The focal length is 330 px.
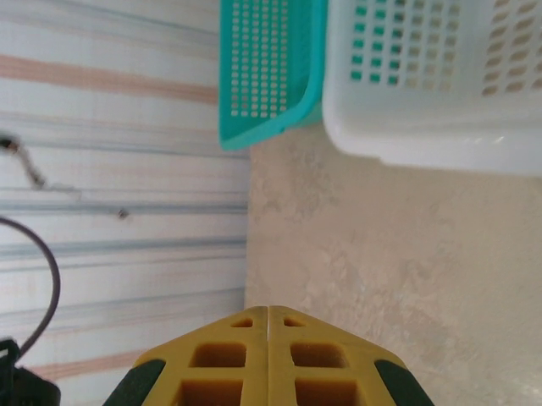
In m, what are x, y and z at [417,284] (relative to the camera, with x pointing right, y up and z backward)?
(0.129, -0.073, -0.289)

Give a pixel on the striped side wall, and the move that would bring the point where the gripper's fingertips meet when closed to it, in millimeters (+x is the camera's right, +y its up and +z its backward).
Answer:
(118,169), offset (-275, 91, -515)

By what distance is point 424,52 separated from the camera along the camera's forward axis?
23.2 cm

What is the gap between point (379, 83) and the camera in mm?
228

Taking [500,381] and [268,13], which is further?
[268,13]

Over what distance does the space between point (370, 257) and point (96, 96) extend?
530mm

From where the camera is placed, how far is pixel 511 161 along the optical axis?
12.4cm

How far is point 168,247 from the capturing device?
66.2 centimetres

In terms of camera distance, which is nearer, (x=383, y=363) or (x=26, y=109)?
(x=383, y=363)

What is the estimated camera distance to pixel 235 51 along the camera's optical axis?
459mm

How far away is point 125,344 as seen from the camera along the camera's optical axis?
647mm

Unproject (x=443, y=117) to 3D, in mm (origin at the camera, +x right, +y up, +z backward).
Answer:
(125, 60, -238)

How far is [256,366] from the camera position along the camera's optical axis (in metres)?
0.062

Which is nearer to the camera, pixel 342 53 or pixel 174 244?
pixel 342 53

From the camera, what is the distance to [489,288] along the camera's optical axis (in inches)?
9.18

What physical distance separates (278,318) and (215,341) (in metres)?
0.017

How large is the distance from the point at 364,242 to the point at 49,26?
596mm

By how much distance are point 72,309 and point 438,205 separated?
625 mm
